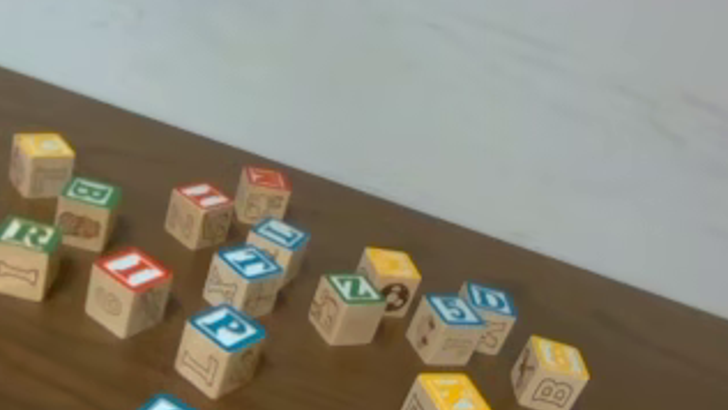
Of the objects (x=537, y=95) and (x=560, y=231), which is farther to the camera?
(x=560, y=231)

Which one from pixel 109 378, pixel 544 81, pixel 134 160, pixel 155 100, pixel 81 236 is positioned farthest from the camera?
pixel 155 100

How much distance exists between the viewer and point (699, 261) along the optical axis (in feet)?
2.01

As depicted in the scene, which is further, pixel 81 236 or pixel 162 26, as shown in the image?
pixel 162 26

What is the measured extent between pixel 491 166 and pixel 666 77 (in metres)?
0.14

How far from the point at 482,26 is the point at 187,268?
281 mm

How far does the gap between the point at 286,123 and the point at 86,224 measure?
0.23 metres

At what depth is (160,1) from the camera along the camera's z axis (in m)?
0.58

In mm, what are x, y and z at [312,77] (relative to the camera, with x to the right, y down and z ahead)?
(-42, -98, 592)

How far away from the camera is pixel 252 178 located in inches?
19.98

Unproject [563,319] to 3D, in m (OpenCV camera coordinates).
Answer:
(0.140, 0.082, 0.541)

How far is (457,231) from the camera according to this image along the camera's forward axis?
2.024 feet

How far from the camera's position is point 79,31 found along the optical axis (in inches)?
23.54

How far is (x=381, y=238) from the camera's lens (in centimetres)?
55.8

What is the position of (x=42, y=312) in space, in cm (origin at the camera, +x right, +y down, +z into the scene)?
(-16.2, 5.4, 36.0)

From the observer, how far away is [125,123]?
1.945 ft

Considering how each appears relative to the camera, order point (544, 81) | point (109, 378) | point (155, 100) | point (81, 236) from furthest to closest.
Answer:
point (155, 100) > point (544, 81) > point (81, 236) > point (109, 378)

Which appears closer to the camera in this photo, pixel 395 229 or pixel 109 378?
pixel 109 378

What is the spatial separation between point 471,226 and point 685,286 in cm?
17.6

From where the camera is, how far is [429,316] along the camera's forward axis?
0.43 meters

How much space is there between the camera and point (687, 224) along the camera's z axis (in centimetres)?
60.4

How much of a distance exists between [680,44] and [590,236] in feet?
0.50

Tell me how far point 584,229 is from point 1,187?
433mm
